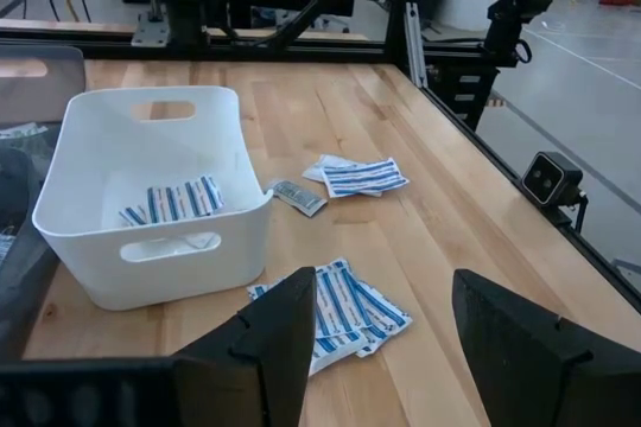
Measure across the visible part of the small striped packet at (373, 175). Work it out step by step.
True span ≈ 8.6 cm
Opposite edges: (326, 183), (400, 172)
Span in the image = sqrt((400 - 326)^2 + (183 - 172)^2) = 75 px
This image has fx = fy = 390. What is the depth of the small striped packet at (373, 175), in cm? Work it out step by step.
Depth = focal length * true span / span in the image = 390 * 8.6 / 75 = 44.7 cm
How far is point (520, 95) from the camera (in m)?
2.995
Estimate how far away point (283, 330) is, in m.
0.071
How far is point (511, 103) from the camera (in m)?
2.853
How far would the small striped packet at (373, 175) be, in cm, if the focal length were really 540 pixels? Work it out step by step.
Depth = focal length * true span / span in the image = 540 * 8.6 / 75 = 61.9 cm
